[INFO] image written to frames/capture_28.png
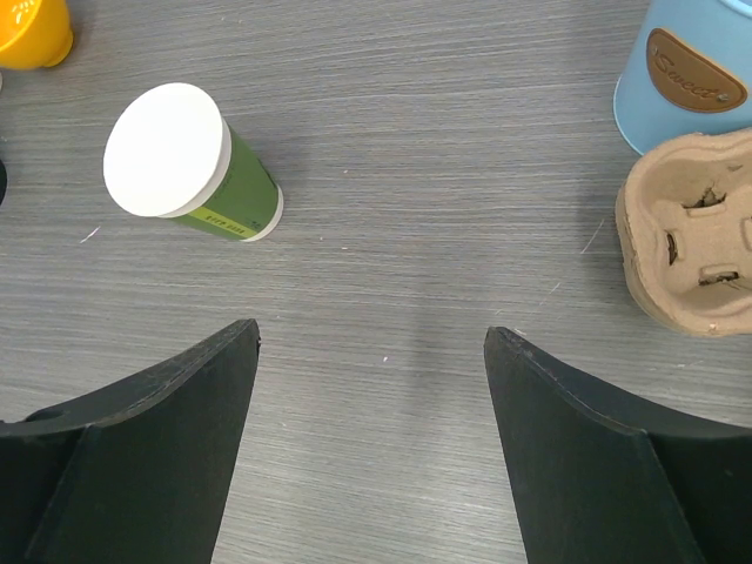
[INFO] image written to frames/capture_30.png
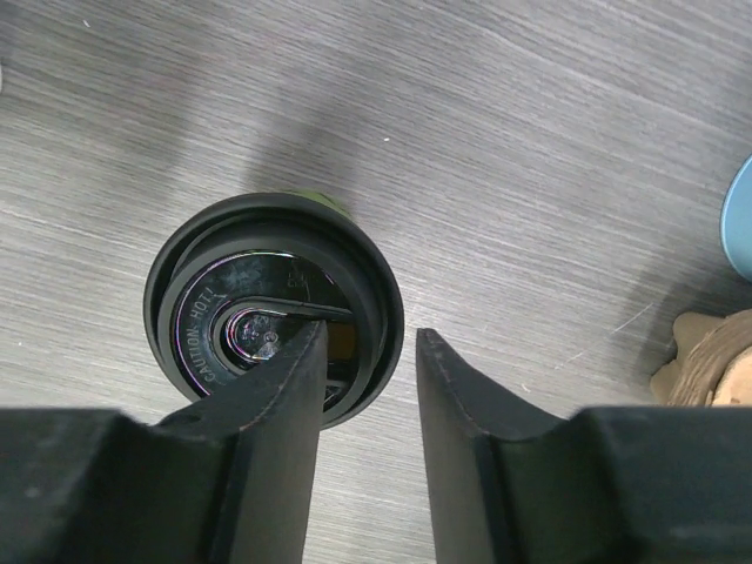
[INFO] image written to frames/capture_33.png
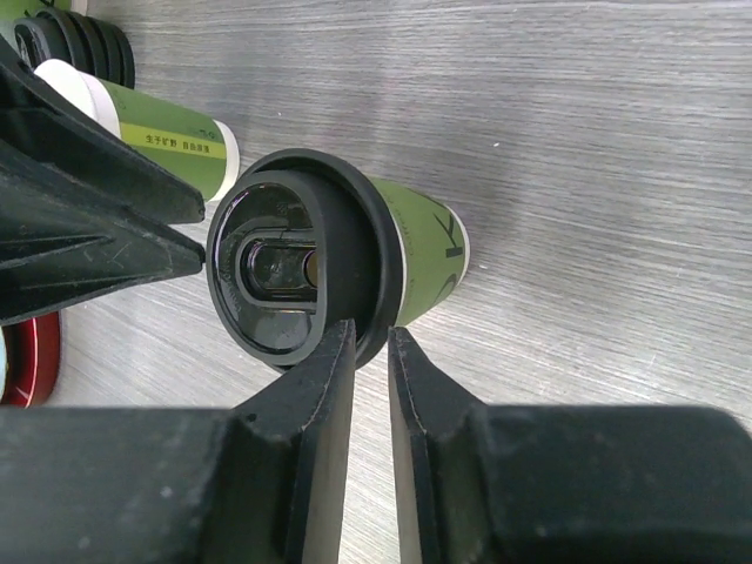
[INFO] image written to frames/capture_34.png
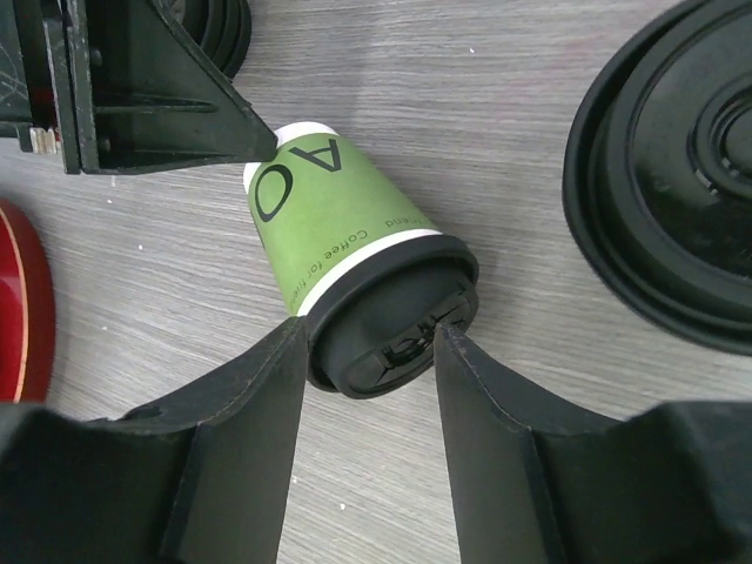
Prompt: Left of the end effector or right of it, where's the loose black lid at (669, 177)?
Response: right

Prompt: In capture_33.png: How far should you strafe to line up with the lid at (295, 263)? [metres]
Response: 0.027 metres to the left

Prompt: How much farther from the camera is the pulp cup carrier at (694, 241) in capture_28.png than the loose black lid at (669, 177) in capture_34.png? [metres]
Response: 0.168 metres

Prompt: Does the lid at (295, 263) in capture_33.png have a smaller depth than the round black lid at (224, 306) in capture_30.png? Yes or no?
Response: no

